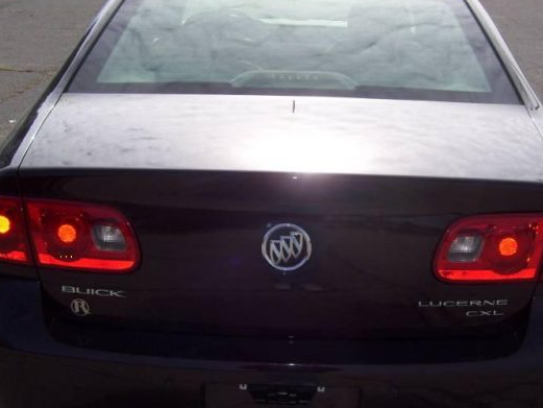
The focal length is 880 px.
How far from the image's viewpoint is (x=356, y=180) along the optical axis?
211cm

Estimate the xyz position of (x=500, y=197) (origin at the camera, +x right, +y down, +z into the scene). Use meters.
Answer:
(0.56, -0.02, 2.16)

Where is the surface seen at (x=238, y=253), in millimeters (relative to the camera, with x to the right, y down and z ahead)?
(-81, 120, 2144)

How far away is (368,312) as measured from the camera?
218 cm

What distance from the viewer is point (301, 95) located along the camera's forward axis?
2.74 metres

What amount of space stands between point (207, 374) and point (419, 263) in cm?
58

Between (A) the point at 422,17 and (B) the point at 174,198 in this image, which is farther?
(A) the point at 422,17

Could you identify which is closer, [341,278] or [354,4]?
[341,278]

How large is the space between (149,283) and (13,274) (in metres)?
0.38

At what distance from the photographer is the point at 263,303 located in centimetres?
217

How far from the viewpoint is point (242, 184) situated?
2117 mm

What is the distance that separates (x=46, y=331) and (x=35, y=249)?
0.21m

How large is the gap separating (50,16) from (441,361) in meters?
14.1

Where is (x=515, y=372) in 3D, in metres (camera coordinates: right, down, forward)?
(0.60, 0.41, 2.17)

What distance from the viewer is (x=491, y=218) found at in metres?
2.17

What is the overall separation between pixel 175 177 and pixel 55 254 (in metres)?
0.38

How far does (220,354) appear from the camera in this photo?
2.15m

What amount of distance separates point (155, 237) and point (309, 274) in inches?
15.3

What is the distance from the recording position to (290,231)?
2119 mm

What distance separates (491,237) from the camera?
2.17 m
